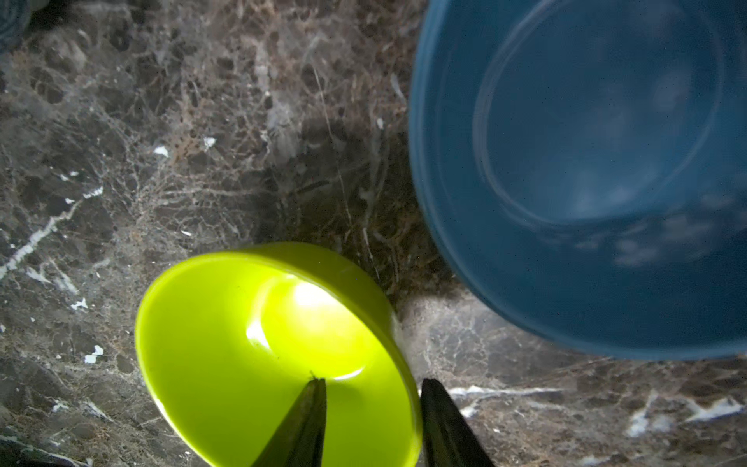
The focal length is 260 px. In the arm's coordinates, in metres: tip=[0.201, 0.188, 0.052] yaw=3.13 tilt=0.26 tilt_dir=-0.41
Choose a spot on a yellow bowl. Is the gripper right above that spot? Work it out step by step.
Yellow bowl: pixel (242, 343)
Going straight down, the gripper lands at: (392, 314)
Error right in the picture ≈ -0.072 m
Error up in the picture ≈ -0.012 m
Picture right, in the arm's axes = (cos(yaw), sin(yaw)) = (cos(3.13), sin(3.13)) = (-1.000, 0.012)
Picture up, in the arm's axes = (-sin(yaw), cos(yaw)) = (-0.012, -1.000)
Move = error right × picture right + error up × picture up = -0.072 × (-1.000, 0.012) + (-0.012) × (-0.012, -1.000) = (0.072, 0.011) m
Target = tip + move = (0.201, 0.188) + (0.072, 0.011) = (0.273, 0.199) m
Length of the move = √(0.072² + 0.011²) = 0.073 m
Lined up (within 0.02 m)? 0.073 ≥ 0.02, so no
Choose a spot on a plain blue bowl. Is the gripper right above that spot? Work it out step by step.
Plain blue bowl: pixel (586, 162)
Going straight down, the gripper lands at: (392, 314)
Error right in the picture ≈ 0.067 m
Error up in the picture ≈ 0.072 m
Picture right, in the arm's axes = (cos(yaw), sin(yaw)) = (cos(3.13), sin(3.13)) = (-1.000, 0.012)
Picture up, in the arm's axes = (-sin(yaw), cos(yaw)) = (-0.012, -1.000)
Move = error right × picture right + error up × picture up = 0.067 × (-1.000, 0.012) + 0.072 × (-0.012, -1.000) = (-0.068, -0.071) m
Target = tip + move = (0.201, 0.188) + (-0.068, -0.071) = (0.133, 0.117) m
Length of the move = √((-0.068)² + (-0.071)²) = 0.098 m
Lined up (within 0.02 m)? 0.098 ≥ 0.02, so no
